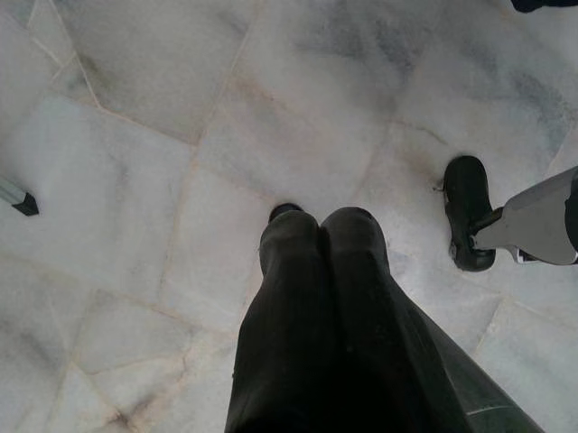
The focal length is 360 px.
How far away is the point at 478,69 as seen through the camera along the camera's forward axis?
1.904ft

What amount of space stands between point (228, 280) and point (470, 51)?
1.780 feet

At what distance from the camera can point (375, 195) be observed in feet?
1.980

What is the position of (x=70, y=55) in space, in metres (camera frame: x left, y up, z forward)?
(0.344, 0.259, 0.562)

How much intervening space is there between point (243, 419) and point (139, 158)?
58.7 cm

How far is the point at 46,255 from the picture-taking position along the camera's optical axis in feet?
1.986

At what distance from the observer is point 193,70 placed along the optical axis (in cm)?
56.9

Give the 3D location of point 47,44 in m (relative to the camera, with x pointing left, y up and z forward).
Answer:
(0.378, 0.274, 0.559)

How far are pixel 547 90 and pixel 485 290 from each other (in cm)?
34.7

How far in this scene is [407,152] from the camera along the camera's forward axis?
595 millimetres

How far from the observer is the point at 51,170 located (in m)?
0.586

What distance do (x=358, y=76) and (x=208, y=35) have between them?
0.245 meters

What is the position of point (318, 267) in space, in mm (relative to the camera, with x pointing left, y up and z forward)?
(-6, -9, 73)

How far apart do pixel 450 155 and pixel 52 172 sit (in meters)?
0.651

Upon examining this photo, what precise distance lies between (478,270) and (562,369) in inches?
10.86

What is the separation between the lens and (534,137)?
23.60 inches

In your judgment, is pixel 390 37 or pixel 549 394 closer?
pixel 390 37

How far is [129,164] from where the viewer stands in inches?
23.13

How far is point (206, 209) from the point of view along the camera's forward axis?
600 mm

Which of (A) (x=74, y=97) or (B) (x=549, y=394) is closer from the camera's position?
(A) (x=74, y=97)
